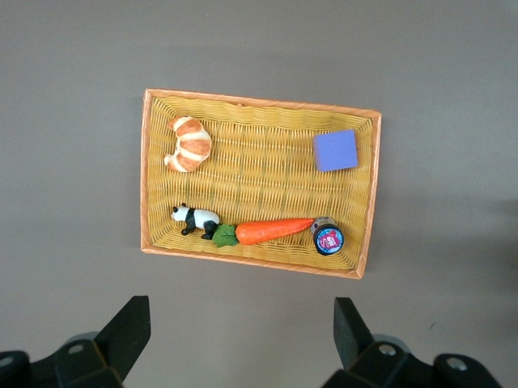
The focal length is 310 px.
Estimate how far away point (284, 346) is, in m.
0.623
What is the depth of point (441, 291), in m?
0.590
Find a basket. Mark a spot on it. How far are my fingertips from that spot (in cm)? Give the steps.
Where the fingertips would meet: pixel (241, 315), depth ≈ 16.4 cm
Basket: pixel (260, 175), depth ≈ 58.3 cm
Forward = object depth - fingertip depth = 58.3 - 16.4 = 41.9 cm
Right of the fingertips ≈ 0.8 cm
Down from the fingertips ≈ -10.2 cm
Total distance = √(forward² + right² + down²) = √(41.9² + 0.8² + (-10.2)²) = 43.1 cm
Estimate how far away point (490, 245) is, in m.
0.574
